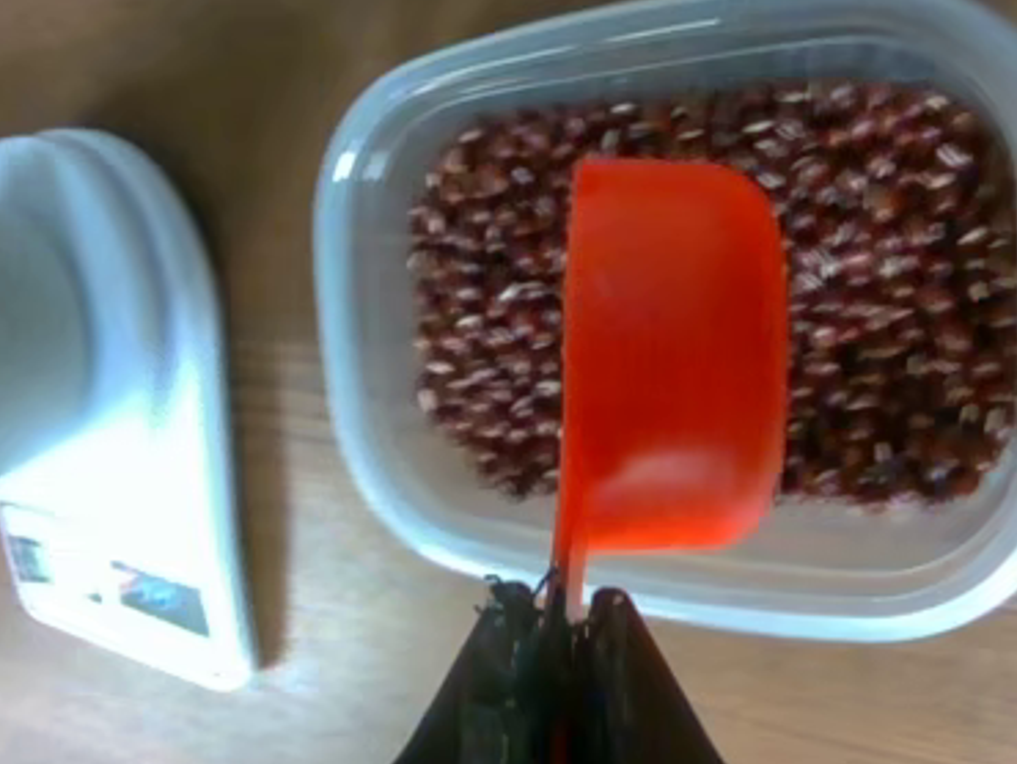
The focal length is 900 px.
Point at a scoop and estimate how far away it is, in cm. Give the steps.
Position in the image: (677, 322)
Edges: (666, 549), (682, 162)
Apparent size = sqrt((682 - 666)^2 + (549 - 162)^2) = 387 px
True size: about 5.7 cm
Distance = focal length * true size / apparent size = 900 * 5.7 / 387 = 13.3 cm
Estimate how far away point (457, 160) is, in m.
0.21
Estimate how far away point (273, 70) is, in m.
0.32
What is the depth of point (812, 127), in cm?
18.2
